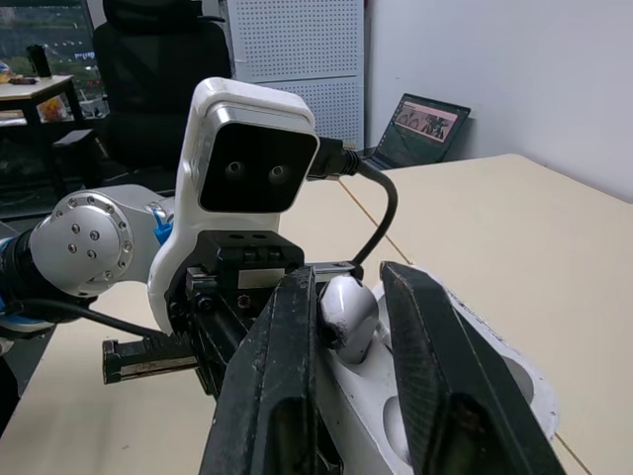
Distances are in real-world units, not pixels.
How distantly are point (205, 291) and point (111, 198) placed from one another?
12.1cm

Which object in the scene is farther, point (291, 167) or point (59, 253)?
point (59, 253)

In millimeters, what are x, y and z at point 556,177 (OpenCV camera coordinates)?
(459, -114, 731)

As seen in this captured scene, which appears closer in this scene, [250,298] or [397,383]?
[397,383]

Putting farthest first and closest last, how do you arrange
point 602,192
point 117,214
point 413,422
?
1. point 602,192
2. point 117,214
3. point 413,422

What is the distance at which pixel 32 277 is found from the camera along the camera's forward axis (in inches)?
8.97

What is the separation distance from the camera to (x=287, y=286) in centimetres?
8.1

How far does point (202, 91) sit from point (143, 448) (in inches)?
10.40

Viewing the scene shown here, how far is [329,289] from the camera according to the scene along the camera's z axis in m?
0.092

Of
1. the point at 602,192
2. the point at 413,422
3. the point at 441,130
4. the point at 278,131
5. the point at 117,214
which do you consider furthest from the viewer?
the point at 441,130

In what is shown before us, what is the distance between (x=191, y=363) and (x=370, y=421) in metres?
0.090

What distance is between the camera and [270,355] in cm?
6.5

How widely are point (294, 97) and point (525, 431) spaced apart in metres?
0.140

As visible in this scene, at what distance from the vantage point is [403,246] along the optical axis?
50.9cm

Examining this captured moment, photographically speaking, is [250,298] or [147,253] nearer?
[250,298]

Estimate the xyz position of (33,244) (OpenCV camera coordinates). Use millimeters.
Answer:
(-169, 5, 227)

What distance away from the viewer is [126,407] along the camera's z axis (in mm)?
306

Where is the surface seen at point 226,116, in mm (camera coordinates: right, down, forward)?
(-31, -41, 131)

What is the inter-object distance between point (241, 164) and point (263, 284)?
0.046 m

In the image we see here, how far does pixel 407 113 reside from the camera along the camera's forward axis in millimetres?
1162

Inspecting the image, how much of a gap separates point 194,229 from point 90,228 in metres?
0.097

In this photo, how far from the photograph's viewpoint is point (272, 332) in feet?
0.230

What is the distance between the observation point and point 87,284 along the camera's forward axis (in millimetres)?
233
